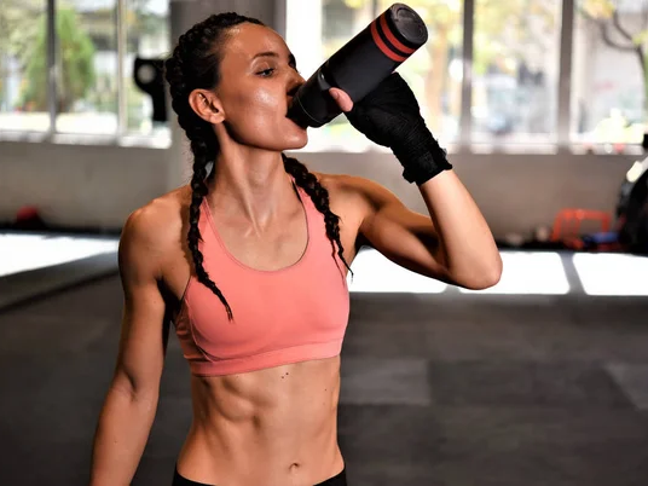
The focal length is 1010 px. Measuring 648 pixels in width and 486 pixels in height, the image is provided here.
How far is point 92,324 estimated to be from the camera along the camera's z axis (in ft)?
19.8

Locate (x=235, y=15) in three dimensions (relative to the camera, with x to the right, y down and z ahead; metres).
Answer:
(-0.13, -0.34, 1.52)

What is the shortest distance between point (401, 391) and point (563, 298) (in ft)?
8.67

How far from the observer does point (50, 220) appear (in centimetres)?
1065

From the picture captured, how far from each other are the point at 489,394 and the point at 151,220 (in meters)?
3.23

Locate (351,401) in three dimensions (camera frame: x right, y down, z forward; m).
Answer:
(0.12, 0.70, 4.43)

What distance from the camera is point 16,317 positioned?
6216mm

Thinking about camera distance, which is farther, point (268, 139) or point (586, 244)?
point (586, 244)

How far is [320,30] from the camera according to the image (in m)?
10.1

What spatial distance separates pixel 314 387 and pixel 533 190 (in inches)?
333

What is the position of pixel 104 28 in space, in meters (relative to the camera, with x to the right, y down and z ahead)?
(-2.31, -2.26, 10.62)

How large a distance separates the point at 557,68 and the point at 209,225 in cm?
874

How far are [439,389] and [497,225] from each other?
5340 millimetres

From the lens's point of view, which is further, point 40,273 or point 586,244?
point 586,244

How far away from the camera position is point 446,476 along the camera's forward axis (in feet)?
11.5

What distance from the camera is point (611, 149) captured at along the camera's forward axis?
31.8ft

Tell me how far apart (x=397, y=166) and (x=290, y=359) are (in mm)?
8284

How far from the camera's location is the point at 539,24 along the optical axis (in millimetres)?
9690

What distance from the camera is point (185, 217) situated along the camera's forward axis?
153 centimetres

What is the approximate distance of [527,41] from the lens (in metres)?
9.75

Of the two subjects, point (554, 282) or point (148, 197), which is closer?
point (554, 282)

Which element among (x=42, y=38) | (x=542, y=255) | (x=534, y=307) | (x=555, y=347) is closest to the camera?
(x=555, y=347)

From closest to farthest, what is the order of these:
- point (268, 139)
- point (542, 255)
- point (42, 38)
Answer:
point (268, 139) → point (542, 255) → point (42, 38)
